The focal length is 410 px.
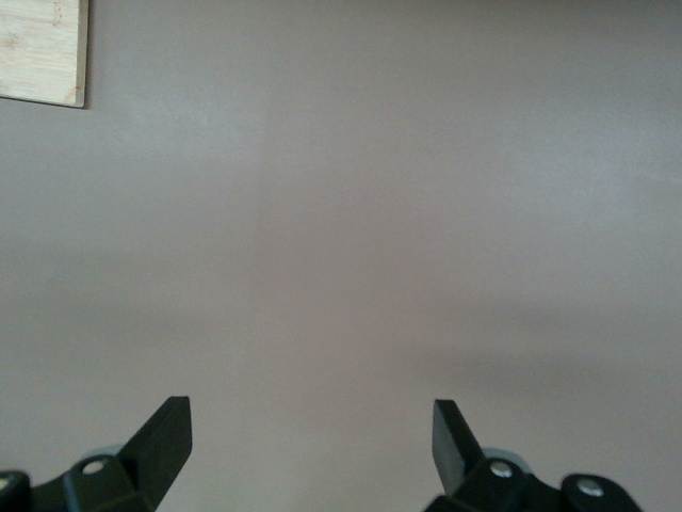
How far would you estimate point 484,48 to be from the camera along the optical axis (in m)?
0.492

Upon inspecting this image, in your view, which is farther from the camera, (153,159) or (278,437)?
(278,437)

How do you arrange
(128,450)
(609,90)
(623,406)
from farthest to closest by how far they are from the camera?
(623,406) > (609,90) > (128,450)

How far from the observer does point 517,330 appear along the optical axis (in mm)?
539

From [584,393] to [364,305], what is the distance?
0.317 m

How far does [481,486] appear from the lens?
98mm

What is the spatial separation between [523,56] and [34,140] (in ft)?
2.054

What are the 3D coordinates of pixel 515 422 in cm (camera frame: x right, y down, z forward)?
(23.3, 22.5, 55.7)

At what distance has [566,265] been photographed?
1.719 feet

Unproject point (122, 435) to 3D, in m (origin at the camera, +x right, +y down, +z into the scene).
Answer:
(-0.318, 0.256, 0.587)

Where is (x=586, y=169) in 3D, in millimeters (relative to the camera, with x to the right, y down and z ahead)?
(301, -110, 506)

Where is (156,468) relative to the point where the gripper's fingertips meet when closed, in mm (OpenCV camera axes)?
(-45, 3, -41)

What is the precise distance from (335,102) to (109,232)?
34.1cm

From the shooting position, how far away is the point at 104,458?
11.6 cm

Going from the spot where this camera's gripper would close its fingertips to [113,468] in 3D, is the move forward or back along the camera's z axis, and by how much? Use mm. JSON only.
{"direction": "back", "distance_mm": 55}

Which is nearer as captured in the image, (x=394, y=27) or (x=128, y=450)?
(x=128, y=450)

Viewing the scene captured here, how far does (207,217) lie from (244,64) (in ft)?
0.643

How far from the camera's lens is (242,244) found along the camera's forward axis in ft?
1.768

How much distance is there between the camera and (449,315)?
54.0 cm

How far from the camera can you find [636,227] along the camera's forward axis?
1.686ft

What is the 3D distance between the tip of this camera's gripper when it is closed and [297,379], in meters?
0.416

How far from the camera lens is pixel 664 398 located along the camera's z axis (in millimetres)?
543

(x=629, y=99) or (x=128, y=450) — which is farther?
(x=629, y=99)

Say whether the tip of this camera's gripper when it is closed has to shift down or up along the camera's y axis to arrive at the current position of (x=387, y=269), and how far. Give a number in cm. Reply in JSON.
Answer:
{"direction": "up", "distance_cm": 4.5}

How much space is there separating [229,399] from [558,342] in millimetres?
451

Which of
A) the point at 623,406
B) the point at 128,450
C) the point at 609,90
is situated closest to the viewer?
the point at 128,450

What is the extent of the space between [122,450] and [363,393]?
0.474 meters
